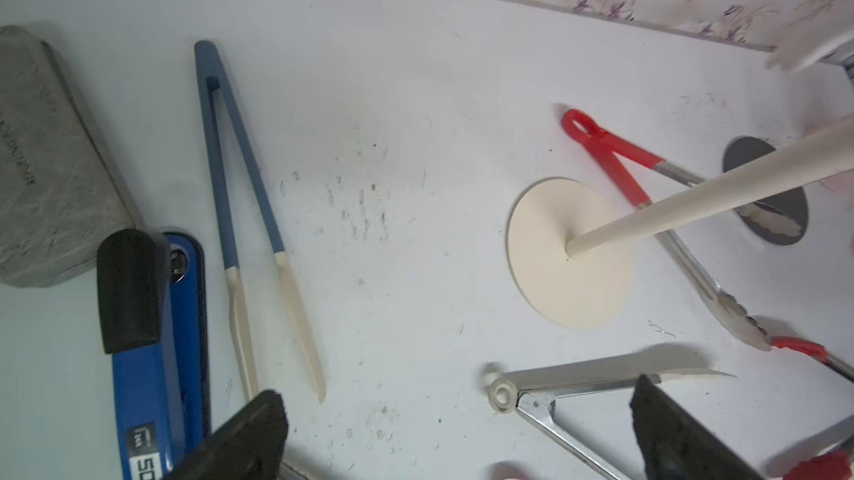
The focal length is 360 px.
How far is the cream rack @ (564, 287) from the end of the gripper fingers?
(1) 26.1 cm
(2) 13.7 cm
(1) 26.1 cm
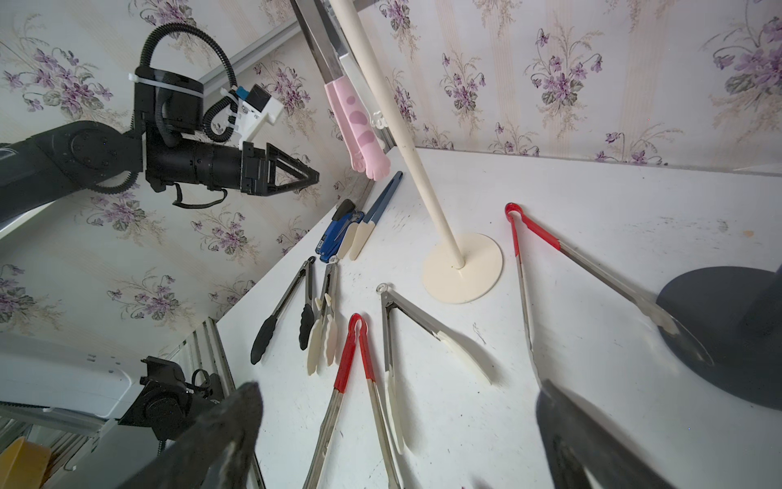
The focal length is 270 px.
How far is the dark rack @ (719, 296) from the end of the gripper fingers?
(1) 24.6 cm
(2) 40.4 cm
(2) 40.4 cm
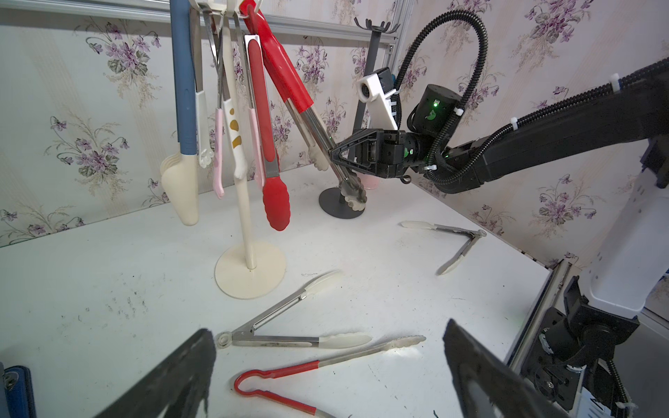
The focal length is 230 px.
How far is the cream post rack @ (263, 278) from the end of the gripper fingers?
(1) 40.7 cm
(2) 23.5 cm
(1) 40.7 cm
